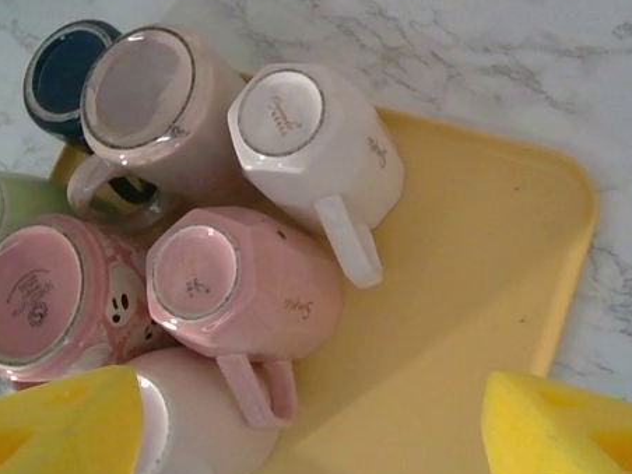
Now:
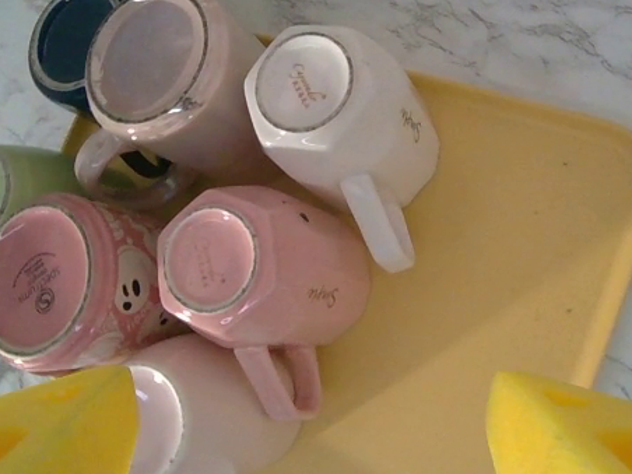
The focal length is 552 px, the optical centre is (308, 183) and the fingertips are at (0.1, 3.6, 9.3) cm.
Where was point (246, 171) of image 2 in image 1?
[228, 194]
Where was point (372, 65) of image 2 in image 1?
[342, 98]
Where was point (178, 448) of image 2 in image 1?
[163, 448]
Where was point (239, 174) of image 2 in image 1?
[221, 198]
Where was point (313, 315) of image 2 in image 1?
[290, 325]
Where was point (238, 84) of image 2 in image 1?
[221, 115]
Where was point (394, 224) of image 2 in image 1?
[363, 242]
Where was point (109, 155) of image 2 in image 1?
[100, 180]
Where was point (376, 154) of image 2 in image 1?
[347, 178]
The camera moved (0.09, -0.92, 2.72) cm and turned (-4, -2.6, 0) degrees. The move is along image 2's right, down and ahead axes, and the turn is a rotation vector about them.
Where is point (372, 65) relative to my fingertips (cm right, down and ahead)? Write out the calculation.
Same point in image 1: (342, 98)
Lens distortion: small
Without the rotation = (342, 98) rotated by (4, 2.6, 0) degrees = (368, 58)
Shift in y = 58 − 65 = -7 px, too small to triangulate
Depth ≈ 23.5 cm
Right of the camera = (x − centre x) × depth ÷ focal length = (372 − 308) × 23.5 ÷ 552 = 2.7 cm
Down from the camera = (y − centre y) × depth ÷ focal length = (65 − 183) × 23.5 ÷ 552 = -5.0 cm
Offset = (right, down, depth) − fingertips = (2.7, -5.0, 23.5) − (0.1, 3.6, 9.3) = (2.6, -8.6, 14.2) cm
Is that point where the fingertips would close? no
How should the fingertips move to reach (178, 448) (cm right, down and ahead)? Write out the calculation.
Same point in image 1: (163, 448)
Lens distortion: small
Without the rotation = (163, 448) rotated by (4, 2.6, 0) degrees = (193, 400)
Shift in y = 400 − 448 = -48 px
Pixels from centre = 400 − 183 = 217 px
Depth = (focal length × move down − pixels from centre × move ahead) ÷ shift = (552 × (-0.92) − 217 × 2.72) ÷ (-48) = (-507.84 − 590.24) ÷ (-48) = -1098.08 ÷ (-48) = 22.9 cm
Right of the camera ≈ -5.5 cm
Down from the camera ≈ 11.1 cm
Offset = (right, down, depth) − fingertips = (-5.5, 11.1, 22.9) − (0.1, 3.6, 9.3) = (-5.6, 7.5, 13.6) cm
Is that point where the fingertips would close? no
